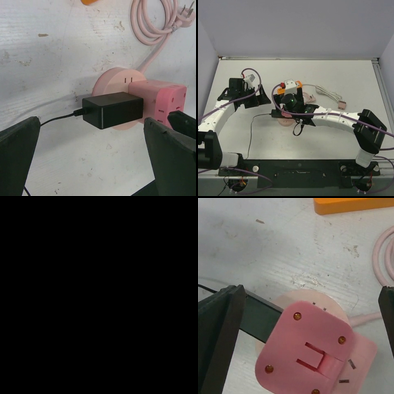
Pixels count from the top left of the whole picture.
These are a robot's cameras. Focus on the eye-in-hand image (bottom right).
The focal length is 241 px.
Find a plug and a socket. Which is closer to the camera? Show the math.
Plug: at (260, 319), depth ≈ 20.9 cm
Socket: at (307, 347), depth ≈ 16.6 cm
Comparison: 16.6 < 20.9
Closer: socket
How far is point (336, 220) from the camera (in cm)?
30.4
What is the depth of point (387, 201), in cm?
28.8
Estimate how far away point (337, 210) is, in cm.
29.8
